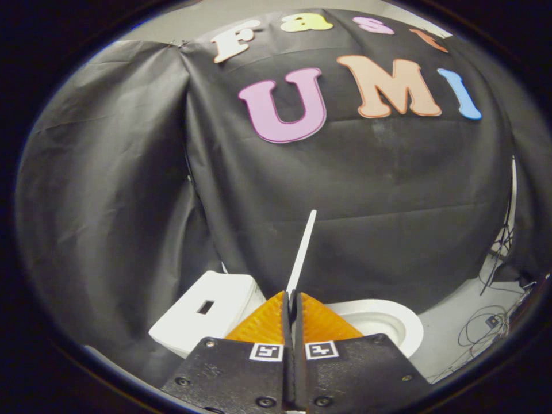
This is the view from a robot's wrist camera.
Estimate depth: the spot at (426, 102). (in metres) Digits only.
0.268
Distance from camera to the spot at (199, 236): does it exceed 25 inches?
no
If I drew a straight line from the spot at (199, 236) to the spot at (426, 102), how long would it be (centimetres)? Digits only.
70.9
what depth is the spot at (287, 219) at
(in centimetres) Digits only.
46.7
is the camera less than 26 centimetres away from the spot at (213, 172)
no
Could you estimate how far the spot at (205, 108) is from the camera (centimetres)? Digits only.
45.2
